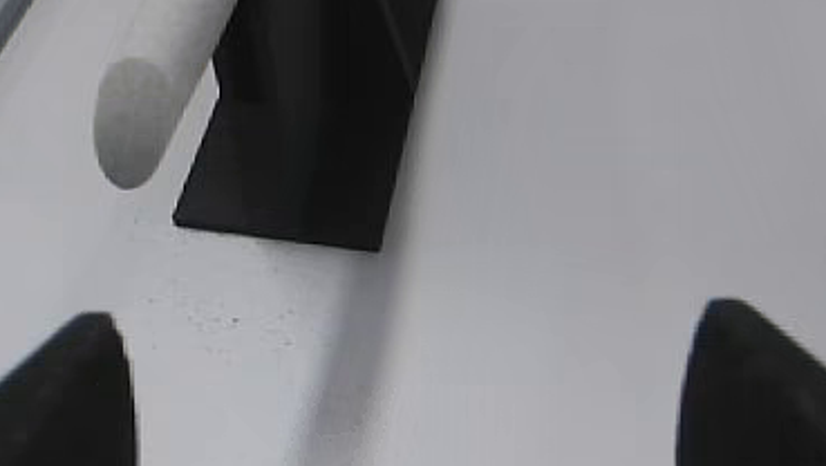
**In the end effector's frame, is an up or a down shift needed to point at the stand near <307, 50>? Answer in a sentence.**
Go down.

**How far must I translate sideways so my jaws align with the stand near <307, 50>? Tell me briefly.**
32 mm left, roughly.

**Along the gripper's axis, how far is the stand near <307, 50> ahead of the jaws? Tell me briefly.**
Roughly 260 mm.

